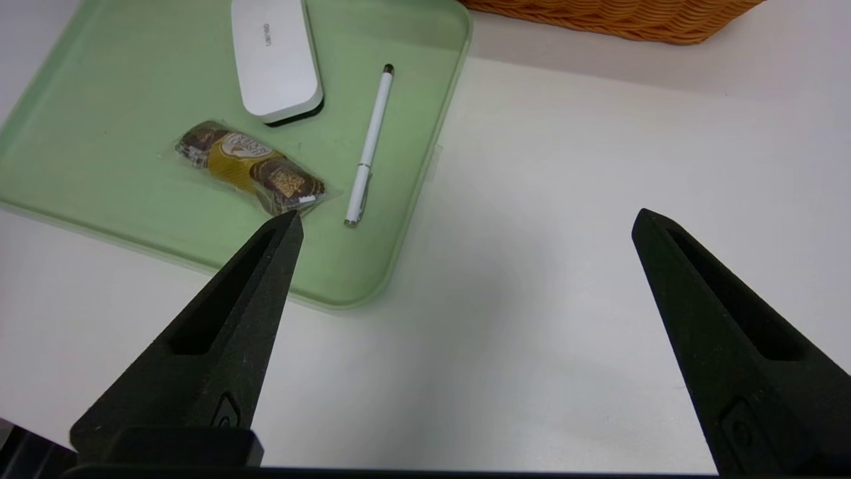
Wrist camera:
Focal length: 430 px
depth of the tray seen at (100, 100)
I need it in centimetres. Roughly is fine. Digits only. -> 39
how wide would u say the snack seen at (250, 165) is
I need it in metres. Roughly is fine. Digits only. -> 0.04
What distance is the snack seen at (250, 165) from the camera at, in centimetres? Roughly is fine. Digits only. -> 30
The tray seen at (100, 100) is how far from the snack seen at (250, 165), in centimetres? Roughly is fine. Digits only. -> 21
